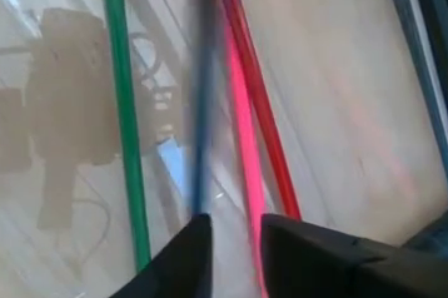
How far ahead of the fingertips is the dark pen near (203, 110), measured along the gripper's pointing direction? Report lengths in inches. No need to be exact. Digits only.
4
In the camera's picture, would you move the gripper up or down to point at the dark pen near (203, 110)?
up
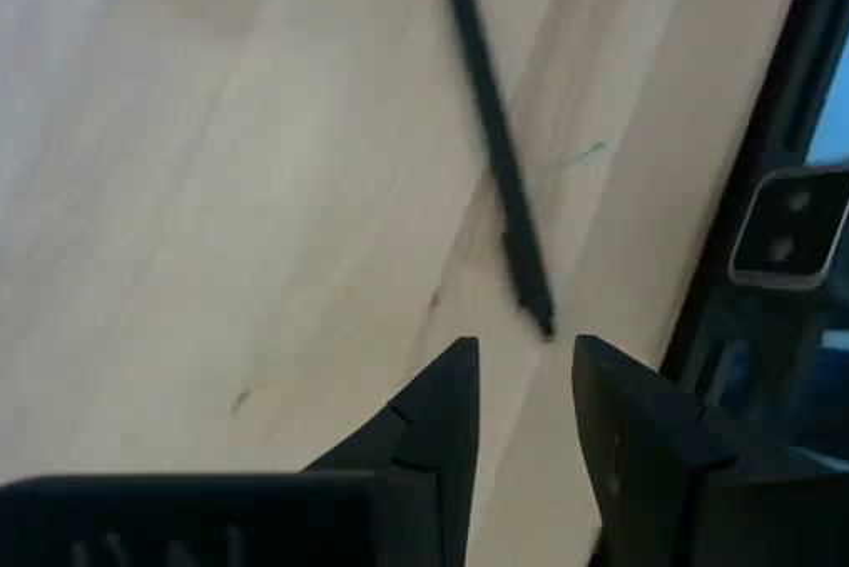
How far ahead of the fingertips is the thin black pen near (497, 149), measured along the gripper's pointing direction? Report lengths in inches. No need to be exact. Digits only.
4
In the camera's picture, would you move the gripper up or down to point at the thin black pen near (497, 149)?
up
